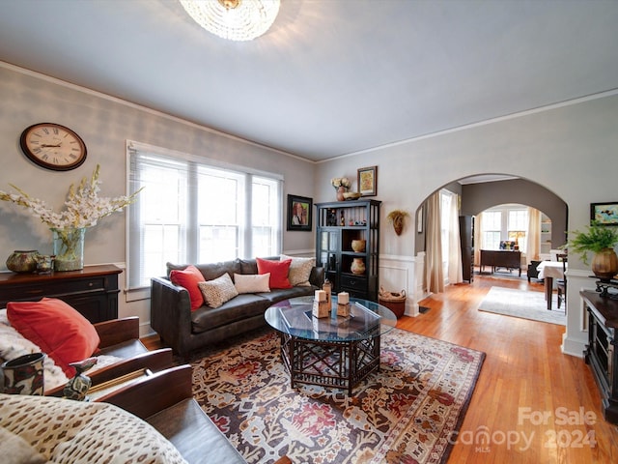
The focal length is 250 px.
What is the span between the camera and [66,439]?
0.56 m

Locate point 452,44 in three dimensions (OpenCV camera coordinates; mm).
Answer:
(1104, -1439, 1921)

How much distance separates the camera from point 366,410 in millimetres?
1816

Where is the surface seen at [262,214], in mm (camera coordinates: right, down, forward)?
(-811, -309, 4316)

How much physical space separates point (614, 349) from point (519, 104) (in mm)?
2514

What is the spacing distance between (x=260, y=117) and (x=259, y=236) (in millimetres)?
1892

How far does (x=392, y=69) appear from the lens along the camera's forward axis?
87.2 inches

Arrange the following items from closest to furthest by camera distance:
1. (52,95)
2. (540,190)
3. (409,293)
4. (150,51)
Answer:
1. (150,51)
2. (52,95)
3. (409,293)
4. (540,190)

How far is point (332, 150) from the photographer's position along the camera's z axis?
449 cm

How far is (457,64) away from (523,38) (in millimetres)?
436

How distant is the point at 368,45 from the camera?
76.5 inches

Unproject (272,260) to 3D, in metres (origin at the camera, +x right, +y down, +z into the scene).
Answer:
(-0.57, 0.45, 3.92)

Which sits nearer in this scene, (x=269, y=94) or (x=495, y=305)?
(x=269, y=94)

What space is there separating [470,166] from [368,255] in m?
1.87

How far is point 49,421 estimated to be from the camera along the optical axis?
0.59 meters

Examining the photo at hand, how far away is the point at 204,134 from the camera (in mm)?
3535

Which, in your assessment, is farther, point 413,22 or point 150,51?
point 150,51

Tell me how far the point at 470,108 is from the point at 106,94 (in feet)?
13.5

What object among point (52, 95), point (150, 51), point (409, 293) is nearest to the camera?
point (150, 51)

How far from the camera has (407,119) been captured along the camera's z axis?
10.6ft

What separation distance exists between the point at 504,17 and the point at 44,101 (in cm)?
394

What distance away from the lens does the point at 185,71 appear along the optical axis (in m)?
2.27

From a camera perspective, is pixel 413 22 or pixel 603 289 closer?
pixel 413 22
